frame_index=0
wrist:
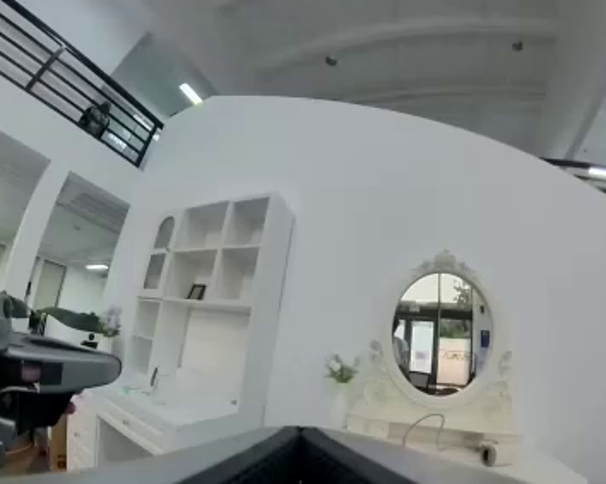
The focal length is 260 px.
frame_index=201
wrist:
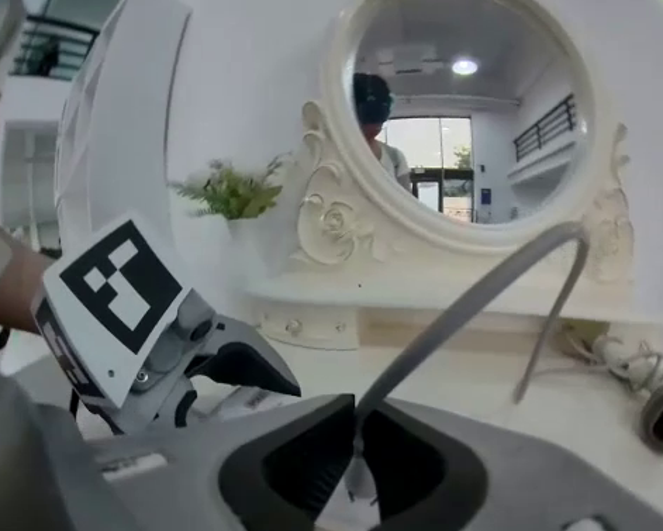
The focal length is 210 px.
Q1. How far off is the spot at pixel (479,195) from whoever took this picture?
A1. around 4.12 m

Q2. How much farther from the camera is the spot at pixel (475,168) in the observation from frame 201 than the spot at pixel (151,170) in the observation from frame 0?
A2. 1.31 m

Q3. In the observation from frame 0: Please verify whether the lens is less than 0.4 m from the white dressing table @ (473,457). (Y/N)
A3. N

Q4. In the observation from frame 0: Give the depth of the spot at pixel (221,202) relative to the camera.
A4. around 1.58 m

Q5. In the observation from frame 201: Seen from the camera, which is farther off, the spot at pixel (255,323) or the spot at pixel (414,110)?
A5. the spot at pixel (414,110)

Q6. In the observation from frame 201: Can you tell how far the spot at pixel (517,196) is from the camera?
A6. around 3.75 m

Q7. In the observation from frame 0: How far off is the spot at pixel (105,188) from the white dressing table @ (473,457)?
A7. around 3.61 m

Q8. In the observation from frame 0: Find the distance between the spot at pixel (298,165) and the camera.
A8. around 1.80 m

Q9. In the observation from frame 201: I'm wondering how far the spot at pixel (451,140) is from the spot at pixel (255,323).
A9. around 5.56 m

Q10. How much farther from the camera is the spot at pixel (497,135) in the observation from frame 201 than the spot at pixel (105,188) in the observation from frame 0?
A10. 1.17 m

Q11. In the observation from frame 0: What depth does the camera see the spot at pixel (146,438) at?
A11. around 0.70 m

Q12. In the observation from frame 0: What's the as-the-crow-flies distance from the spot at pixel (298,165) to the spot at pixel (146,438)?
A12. around 1.76 m

